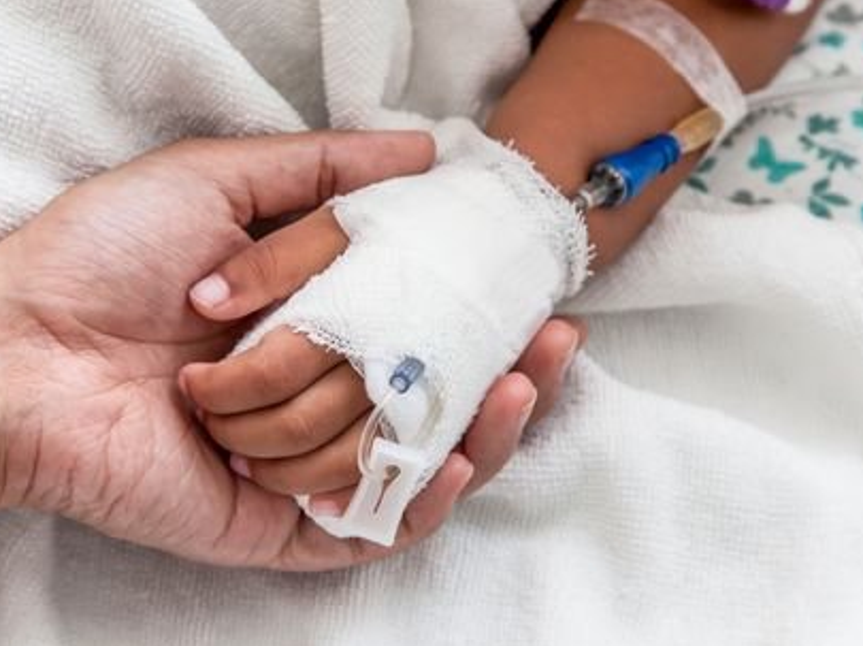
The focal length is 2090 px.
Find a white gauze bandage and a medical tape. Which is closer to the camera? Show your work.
White gauze bandage: pixel (437, 291), depth ≈ 52.8 cm
Medical tape: pixel (670, 45), depth ≈ 60.7 cm
Compare the depths: 52.8 < 60.7
Answer: white gauze bandage
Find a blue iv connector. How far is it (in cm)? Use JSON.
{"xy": [627, 173], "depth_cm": 57.9}
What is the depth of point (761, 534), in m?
0.56
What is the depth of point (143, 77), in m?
0.56
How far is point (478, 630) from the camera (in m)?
0.56
